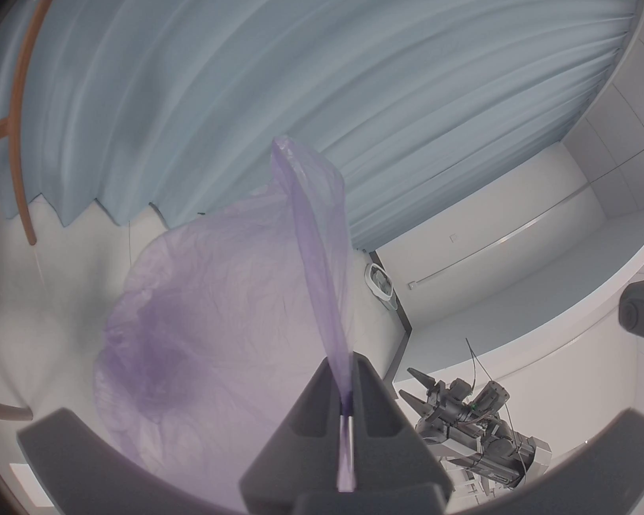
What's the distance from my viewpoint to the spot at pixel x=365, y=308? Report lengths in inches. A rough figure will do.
66 in, roughly.
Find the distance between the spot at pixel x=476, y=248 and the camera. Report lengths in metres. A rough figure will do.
Around 1.84 m.
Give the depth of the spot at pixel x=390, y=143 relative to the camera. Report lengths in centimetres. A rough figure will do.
I'd estimate 67 cm.
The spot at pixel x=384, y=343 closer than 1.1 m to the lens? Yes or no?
no
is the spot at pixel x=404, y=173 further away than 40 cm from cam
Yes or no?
yes
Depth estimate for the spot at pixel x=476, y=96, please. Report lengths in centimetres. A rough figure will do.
Around 53 cm.
